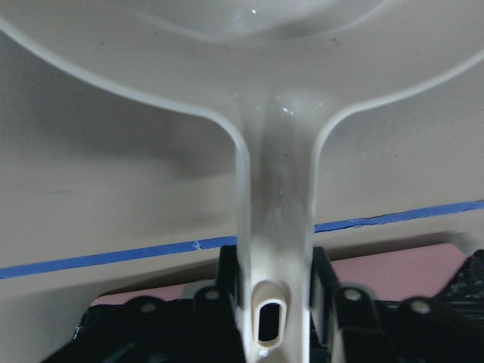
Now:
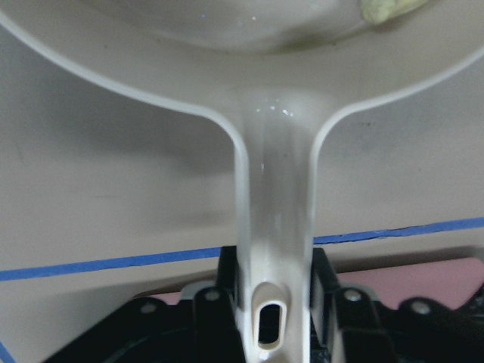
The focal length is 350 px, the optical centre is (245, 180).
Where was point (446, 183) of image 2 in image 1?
[421, 170]
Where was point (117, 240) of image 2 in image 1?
[84, 237]
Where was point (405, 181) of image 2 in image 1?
[381, 169]
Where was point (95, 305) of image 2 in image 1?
[65, 305]
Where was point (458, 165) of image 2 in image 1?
[433, 152]
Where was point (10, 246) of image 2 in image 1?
out of view
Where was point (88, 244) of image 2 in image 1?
[53, 242]
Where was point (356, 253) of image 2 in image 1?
[333, 243]
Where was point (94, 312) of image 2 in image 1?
[63, 312]
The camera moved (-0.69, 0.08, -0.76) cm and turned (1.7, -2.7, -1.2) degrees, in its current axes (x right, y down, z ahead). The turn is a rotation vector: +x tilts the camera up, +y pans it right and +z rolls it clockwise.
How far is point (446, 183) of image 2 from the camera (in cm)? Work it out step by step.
Match in image 1: (421, 170)
Lens distortion: small
Corrected for the turn = (421, 170) rotated by (-1.7, 2.7, 1.2) degrees = (442, 184)
Parallax in x = 442 − 446 = -4 px, too small to triangulate
Estimated depth ≈ 23.8 cm
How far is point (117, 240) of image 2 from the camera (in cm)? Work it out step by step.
Match in image 1: (84, 237)
Lens distortion: small
Corrected for the turn = (84, 237) rotated by (-1.7, 2.7, 1.2) degrees = (102, 243)
Parallax in x = 102 − 117 = -15 px
Pixels from centre = 102 − 245 = -143 px
Depth = (focal length × move right − pixels from centre × move ahead) ÷ parallax = (350 × (-0.69) − (-143) × (-0.76)) ÷ (-15) = (-241.5 − 108.68) ÷ (-15) = -350.18 ÷ (-15) = 23.3 cm
